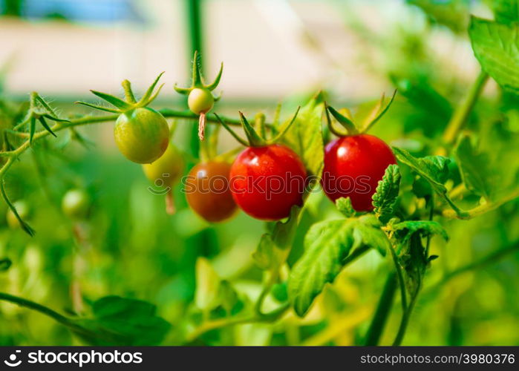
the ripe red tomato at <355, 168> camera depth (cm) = 29.4
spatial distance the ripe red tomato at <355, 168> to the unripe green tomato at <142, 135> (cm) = 7.4
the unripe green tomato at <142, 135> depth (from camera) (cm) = 27.8
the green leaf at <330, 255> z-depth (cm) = 27.5
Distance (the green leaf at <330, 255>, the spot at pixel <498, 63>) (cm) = 10.0
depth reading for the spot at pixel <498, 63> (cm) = 31.1
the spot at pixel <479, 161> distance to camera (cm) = 31.3
